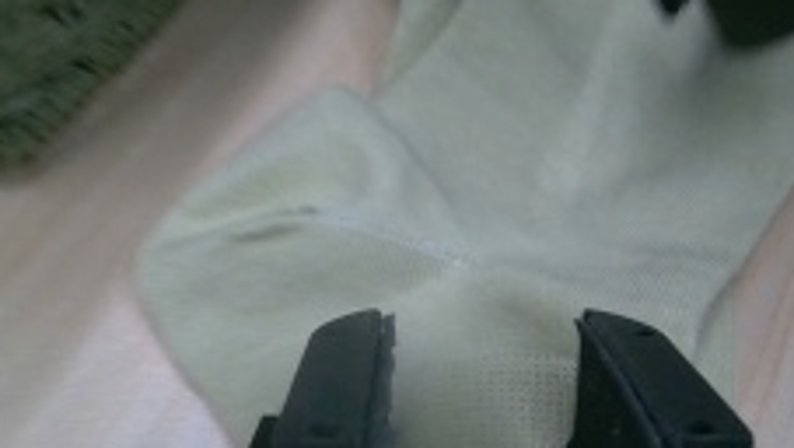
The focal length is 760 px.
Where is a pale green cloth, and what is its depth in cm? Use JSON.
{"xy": [554, 176], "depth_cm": 15.1}
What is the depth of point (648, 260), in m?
0.142
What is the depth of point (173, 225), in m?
0.130
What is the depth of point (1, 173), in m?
0.136
